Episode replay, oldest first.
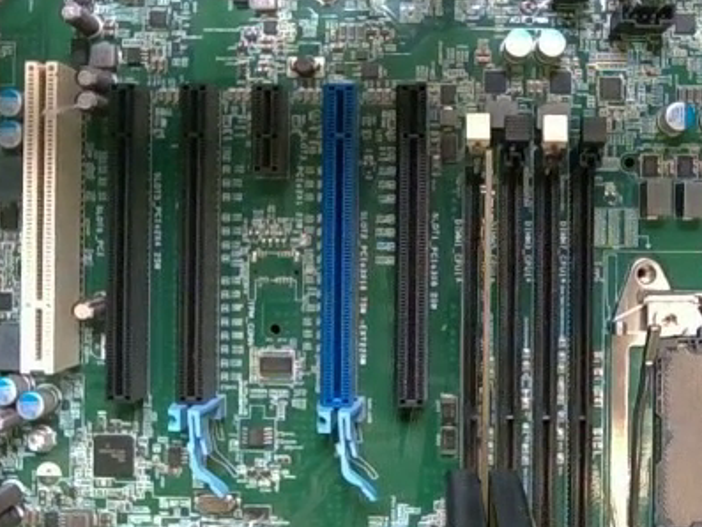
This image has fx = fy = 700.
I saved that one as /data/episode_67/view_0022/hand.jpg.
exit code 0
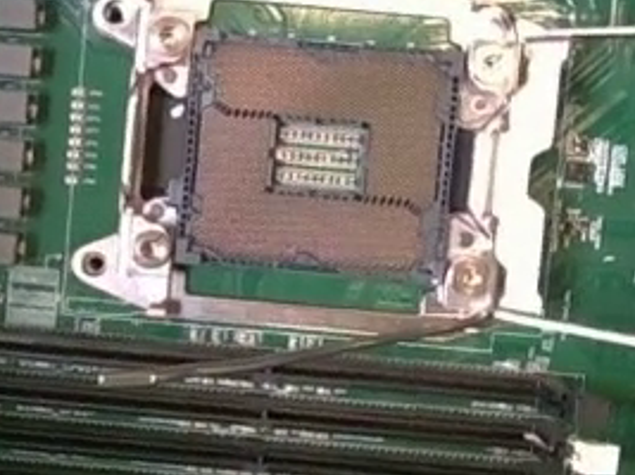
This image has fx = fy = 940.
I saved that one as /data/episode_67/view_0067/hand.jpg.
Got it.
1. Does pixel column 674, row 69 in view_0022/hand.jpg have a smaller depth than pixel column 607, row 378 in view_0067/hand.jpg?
Yes.
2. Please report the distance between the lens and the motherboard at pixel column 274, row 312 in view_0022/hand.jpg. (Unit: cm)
20.8
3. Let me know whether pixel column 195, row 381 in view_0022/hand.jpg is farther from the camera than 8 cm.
Yes.
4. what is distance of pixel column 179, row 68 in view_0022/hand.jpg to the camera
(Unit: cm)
20.9
